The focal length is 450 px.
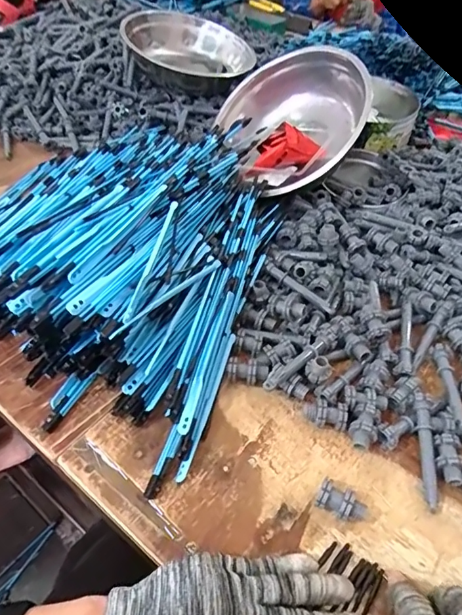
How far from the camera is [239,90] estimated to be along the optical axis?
2.108 feet

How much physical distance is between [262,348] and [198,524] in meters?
0.17

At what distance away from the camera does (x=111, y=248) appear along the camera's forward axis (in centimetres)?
40.8

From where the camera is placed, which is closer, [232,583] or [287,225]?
[232,583]

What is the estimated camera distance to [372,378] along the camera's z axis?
1.361 feet

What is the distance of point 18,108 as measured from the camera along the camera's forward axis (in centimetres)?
74.1

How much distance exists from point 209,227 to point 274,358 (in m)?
0.16

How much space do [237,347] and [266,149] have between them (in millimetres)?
288

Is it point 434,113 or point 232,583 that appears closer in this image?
point 232,583

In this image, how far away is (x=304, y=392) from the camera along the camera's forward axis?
1.342 feet

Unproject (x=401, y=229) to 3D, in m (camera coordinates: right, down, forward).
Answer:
(0.210, -0.096, 0.549)

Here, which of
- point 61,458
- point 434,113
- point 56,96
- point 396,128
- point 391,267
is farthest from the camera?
point 434,113

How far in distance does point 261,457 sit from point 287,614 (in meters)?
0.12

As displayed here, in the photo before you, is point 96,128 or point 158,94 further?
point 158,94

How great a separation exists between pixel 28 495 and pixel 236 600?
40.68 inches

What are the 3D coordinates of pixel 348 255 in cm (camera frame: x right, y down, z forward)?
(13.9, -6.2, 52.7)

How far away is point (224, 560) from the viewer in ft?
1.00

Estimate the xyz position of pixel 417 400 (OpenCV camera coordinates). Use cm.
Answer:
(16.4, 8.3, 39.4)

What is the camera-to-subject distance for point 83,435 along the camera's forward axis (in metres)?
0.39

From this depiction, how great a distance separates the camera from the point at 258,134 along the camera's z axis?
62.5 centimetres

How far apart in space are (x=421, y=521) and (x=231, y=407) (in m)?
0.18

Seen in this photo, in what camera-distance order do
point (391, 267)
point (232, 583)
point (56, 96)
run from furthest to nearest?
point (56, 96), point (391, 267), point (232, 583)

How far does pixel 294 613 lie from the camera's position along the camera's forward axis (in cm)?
28.5
